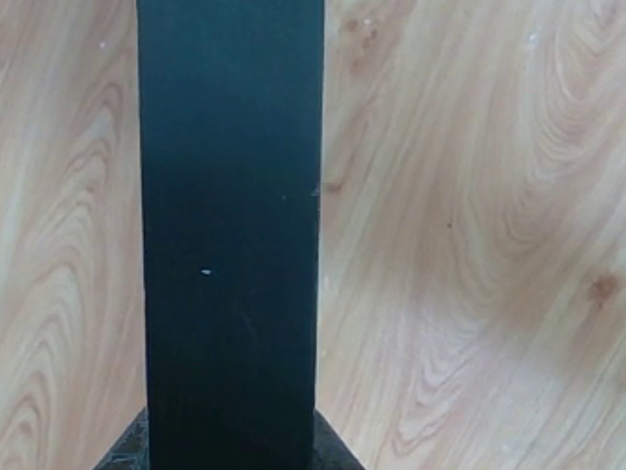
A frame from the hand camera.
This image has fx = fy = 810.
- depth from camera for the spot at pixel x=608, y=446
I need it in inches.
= 17
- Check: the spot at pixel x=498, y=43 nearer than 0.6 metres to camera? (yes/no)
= yes
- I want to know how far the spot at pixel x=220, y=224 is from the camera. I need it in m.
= 0.09
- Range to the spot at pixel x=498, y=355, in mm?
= 419
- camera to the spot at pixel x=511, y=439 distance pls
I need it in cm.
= 42
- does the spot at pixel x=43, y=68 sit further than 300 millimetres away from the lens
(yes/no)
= yes
